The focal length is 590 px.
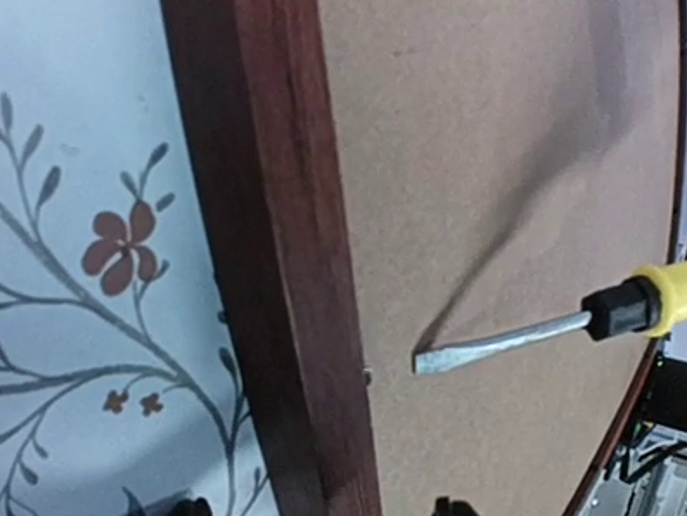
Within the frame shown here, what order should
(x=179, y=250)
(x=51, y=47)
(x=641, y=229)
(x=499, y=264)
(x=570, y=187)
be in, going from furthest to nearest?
1. (x=641, y=229)
2. (x=570, y=187)
3. (x=499, y=264)
4. (x=179, y=250)
5. (x=51, y=47)

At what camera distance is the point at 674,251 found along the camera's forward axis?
0.45 meters

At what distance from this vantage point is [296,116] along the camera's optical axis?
0.250 feet

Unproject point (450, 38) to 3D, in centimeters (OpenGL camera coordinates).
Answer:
(2.2, 4.5, -11.5)

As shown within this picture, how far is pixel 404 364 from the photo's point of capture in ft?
0.41

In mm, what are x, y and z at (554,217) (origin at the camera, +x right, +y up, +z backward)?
(69, 13, -185)

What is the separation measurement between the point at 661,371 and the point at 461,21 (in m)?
0.46

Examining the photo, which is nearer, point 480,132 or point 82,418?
point 82,418

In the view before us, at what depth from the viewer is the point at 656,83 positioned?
30.8 cm

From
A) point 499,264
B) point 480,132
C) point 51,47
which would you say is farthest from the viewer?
point 499,264

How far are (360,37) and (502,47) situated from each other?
5.7 centimetres

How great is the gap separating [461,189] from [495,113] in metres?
0.02

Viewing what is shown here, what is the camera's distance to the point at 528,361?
0.632 feet

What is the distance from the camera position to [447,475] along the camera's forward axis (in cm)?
15.7

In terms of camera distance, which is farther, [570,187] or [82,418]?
[570,187]

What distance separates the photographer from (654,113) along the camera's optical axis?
0.31 metres

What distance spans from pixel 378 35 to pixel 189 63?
0.121 ft

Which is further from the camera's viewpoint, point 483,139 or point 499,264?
point 499,264

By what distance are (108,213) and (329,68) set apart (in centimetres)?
4.0

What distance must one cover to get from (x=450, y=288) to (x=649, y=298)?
5.2 cm

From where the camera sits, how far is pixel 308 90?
0.08 metres

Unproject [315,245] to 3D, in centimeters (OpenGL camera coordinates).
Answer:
(-0.4, 0.2, -8.4)

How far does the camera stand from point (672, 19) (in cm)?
33.8
